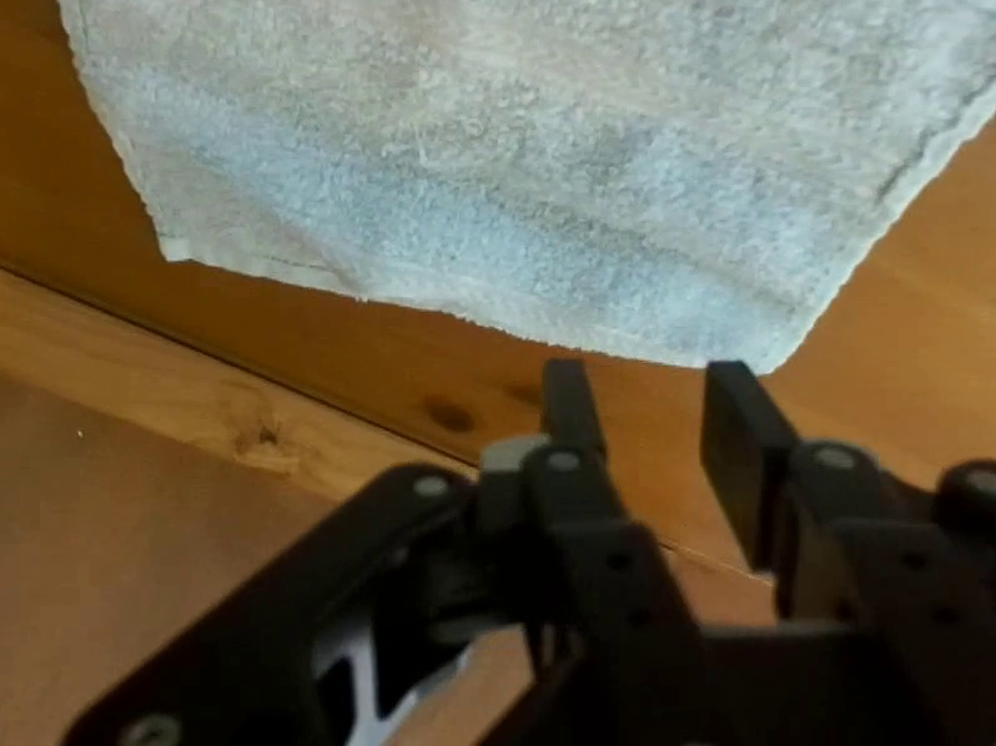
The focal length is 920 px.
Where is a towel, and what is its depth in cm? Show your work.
Position in the image: (554, 92)
Endpoints: (95, 109), (995, 109)
Size in pixels = 995 − 95 = 900 px
Actual size ≈ 25.3 cm
Depth = focal length × actual size ÷ size in pixels = 920 × 25.3 ÷ 900 = 25.9 cm
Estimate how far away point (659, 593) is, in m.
0.092
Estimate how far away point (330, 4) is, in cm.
23.7
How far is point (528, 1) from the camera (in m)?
0.223
